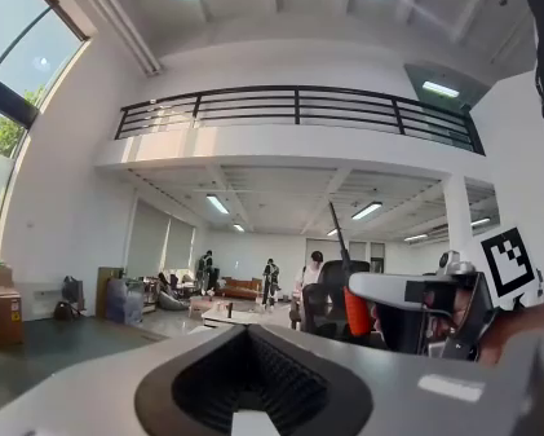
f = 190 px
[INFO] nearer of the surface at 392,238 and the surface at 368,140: surface at 368,140
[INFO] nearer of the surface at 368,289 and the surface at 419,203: surface at 368,289
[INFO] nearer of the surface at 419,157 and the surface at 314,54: surface at 419,157
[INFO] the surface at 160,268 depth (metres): 4.9
